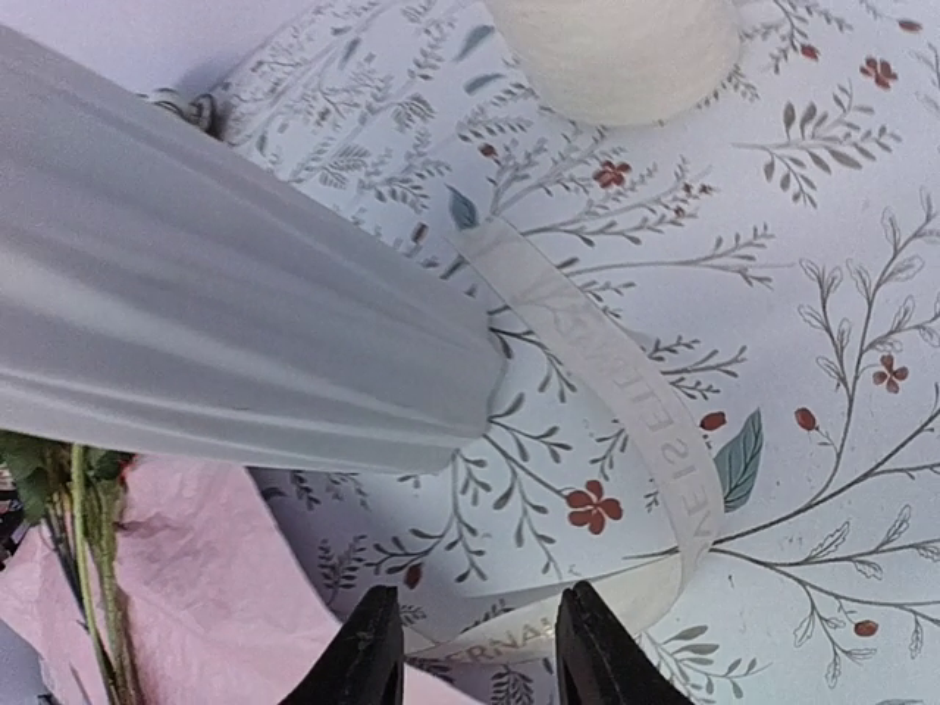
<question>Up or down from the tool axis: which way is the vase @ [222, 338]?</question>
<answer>Up.</answer>
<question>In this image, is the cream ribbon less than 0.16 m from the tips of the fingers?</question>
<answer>Yes.</answer>
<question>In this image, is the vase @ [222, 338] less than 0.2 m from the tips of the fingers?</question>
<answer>Yes.</answer>
